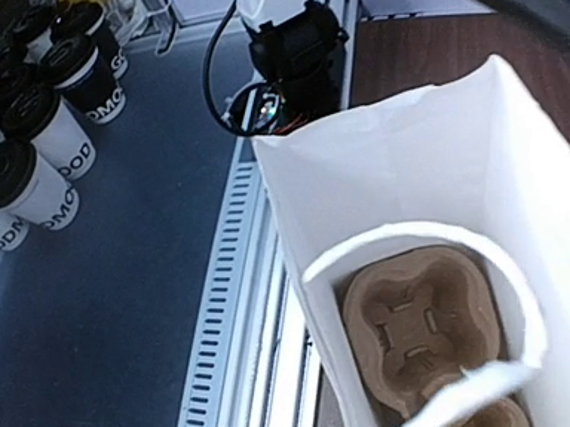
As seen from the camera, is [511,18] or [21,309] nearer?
[511,18]

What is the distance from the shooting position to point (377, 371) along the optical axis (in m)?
0.32

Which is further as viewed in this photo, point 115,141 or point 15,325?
point 115,141

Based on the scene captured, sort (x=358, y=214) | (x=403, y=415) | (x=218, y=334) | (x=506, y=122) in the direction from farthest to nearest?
(x=218, y=334) → (x=403, y=415) → (x=358, y=214) → (x=506, y=122)

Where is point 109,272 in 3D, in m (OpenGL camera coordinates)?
(-0.199, -0.064, -0.545)

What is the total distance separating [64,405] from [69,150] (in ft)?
1.03

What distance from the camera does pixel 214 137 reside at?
60.2 cm

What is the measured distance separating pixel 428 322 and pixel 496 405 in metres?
0.08

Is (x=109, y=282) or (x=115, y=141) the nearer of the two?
(x=109, y=282)

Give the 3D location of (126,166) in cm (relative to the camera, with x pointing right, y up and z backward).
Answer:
(-20.1, 6.1, -62.2)

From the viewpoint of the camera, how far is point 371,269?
1.082 feet

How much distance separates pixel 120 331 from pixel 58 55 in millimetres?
370

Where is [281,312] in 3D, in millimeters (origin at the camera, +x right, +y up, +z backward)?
(-4, -91, -459)

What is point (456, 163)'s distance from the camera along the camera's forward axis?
227mm

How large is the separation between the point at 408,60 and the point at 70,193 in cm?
44.6

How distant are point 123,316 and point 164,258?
7.6 cm

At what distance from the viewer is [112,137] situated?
664 mm

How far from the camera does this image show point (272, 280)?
1.569 feet

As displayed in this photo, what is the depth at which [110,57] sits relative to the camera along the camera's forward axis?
2.283 feet

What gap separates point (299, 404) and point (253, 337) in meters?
0.08

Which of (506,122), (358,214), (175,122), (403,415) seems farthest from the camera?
(175,122)

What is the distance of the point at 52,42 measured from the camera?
0.65 meters

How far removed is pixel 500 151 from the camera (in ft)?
0.69
